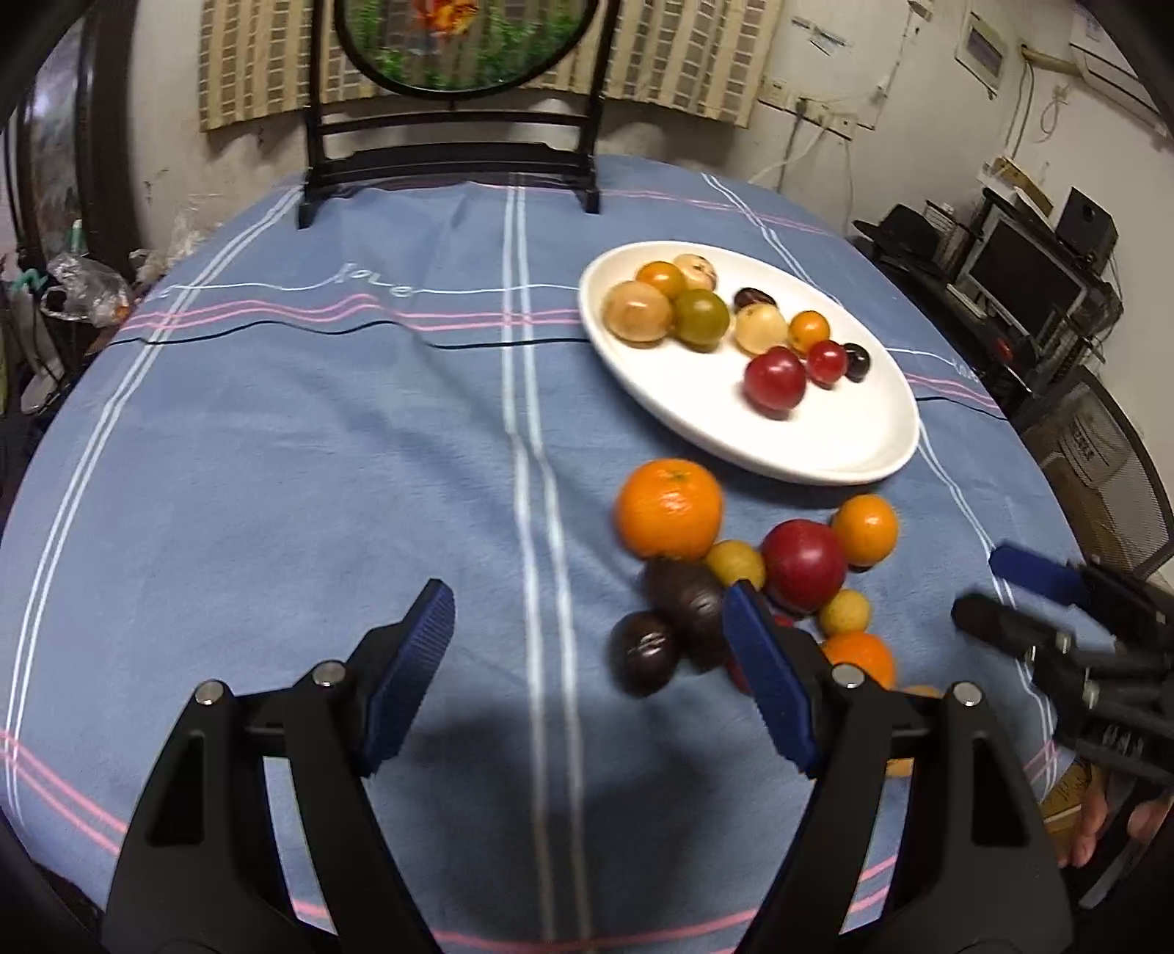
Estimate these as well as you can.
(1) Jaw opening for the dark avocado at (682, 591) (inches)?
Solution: about 0.9 inches
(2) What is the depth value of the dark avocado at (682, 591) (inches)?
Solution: about 5.8 inches
